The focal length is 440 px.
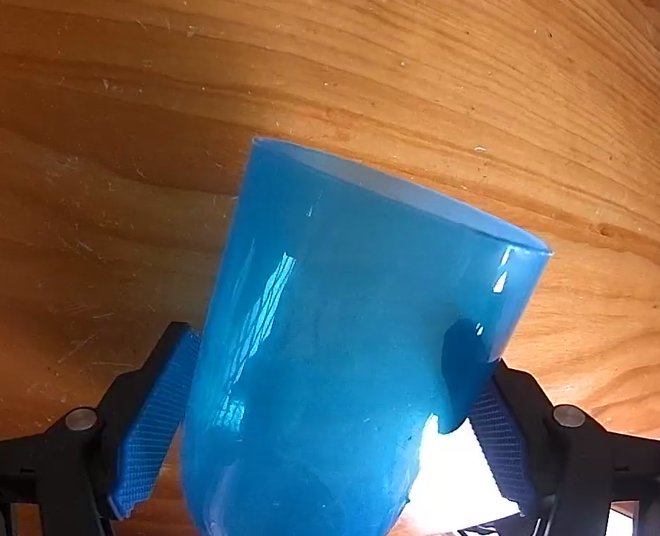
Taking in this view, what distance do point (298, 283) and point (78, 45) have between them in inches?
4.37

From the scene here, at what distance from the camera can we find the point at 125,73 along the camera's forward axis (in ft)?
0.387

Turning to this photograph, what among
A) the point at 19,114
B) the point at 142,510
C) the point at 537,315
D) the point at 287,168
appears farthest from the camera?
the point at 537,315

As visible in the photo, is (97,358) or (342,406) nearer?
(342,406)

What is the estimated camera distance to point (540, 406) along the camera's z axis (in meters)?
0.078

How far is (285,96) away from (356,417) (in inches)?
4.27

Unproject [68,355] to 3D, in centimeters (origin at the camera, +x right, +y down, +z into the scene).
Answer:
(-8.1, 3.0, 12.0)

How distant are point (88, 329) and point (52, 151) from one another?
0.056 metres

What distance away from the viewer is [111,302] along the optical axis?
12.4cm

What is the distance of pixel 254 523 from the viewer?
8.0 centimetres

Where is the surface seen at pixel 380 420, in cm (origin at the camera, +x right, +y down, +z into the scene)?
(0.9, 2.7, 7.4)

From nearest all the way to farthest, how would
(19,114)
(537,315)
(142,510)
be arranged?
(19,114) → (142,510) → (537,315)

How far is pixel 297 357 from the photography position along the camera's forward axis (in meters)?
0.072

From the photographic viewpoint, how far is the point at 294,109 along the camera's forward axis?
14.2cm

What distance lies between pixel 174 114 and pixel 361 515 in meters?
0.122

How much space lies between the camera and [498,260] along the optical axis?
2.74 inches

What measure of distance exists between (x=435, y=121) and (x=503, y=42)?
6.4 centimetres

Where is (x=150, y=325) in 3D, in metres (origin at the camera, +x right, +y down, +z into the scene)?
(-0.056, 0.019, 0.130)

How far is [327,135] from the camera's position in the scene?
14.8cm

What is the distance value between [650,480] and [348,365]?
58 millimetres

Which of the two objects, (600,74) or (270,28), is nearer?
(270,28)

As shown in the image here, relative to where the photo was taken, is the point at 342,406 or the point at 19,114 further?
the point at 19,114

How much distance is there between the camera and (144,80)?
0.396 feet
